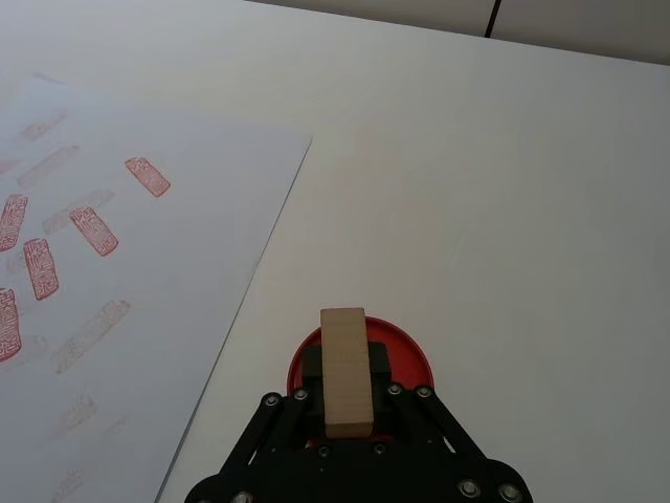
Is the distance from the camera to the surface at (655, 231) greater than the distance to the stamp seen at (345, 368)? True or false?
true
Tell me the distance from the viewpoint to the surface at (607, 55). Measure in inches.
about 12.0 in
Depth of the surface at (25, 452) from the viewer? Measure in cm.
about 17.5 cm
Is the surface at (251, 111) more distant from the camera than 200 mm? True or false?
true
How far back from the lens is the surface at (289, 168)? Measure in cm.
about 24.6 cm
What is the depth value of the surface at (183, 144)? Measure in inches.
about 10.1 in
